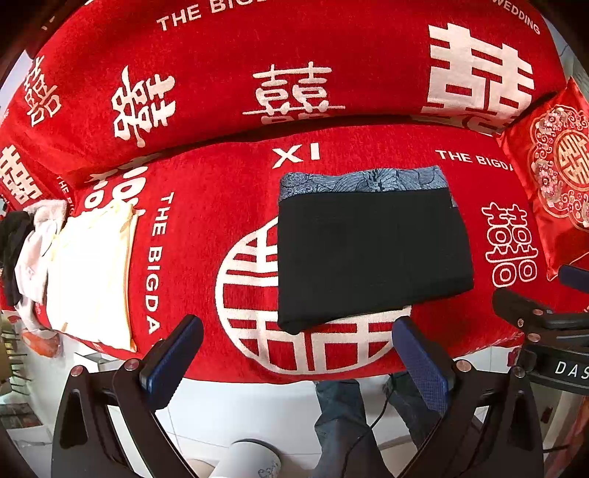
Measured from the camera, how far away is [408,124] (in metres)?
0.419

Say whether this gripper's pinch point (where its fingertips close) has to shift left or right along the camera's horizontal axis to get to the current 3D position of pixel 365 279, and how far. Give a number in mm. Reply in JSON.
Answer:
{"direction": "right", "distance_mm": 86}

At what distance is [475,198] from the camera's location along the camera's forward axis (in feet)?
1.124

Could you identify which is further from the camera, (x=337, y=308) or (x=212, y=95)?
(x=212, y=95)

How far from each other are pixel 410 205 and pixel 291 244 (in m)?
0.175

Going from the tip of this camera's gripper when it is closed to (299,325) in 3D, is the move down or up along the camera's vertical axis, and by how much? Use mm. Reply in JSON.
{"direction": "down", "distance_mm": 63}

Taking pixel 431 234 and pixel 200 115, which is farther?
pixel 200 115

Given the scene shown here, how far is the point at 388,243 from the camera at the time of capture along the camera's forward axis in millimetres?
278

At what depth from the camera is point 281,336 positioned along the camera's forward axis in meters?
0.349

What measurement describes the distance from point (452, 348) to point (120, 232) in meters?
0.706

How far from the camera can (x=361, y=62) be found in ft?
1.001

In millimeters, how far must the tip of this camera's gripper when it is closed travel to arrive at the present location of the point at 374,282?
170

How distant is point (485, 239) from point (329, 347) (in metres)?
0.347

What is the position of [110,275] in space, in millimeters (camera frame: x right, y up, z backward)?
(-406, -54, -372)

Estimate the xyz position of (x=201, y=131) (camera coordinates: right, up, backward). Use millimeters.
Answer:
(-205, 260, -413)

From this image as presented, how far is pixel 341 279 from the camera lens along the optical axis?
0.276 meters

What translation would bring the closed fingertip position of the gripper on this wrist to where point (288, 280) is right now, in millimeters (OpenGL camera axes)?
(-10, -3, -156)

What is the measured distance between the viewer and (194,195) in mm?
426

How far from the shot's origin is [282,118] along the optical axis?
40.2cm

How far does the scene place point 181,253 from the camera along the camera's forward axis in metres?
0.385

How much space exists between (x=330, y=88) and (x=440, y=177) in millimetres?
266

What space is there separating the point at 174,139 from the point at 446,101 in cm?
61.9

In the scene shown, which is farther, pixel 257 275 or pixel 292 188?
pixel 257 275

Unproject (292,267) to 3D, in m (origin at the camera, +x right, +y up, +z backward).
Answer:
(-0.005, -0.021, -0.287)

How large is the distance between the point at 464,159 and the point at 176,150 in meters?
0.694
